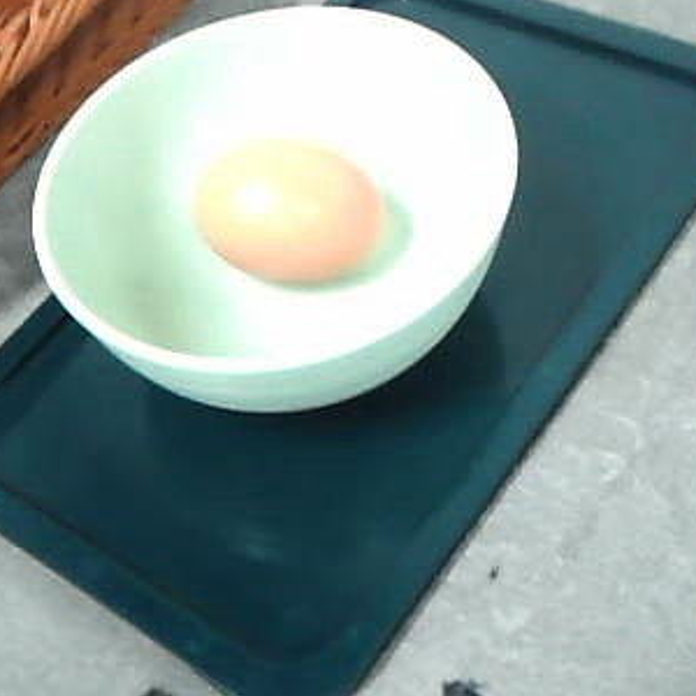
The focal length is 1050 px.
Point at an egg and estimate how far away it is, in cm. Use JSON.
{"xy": [291, 212], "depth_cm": 31.0}
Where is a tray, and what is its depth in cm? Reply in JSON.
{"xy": [270, 544], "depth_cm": 29.9}
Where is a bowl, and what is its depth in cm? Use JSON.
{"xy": [367, 84], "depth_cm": 32.5}
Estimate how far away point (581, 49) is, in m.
0.375
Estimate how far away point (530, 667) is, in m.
0.274
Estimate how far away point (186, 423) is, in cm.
32.5
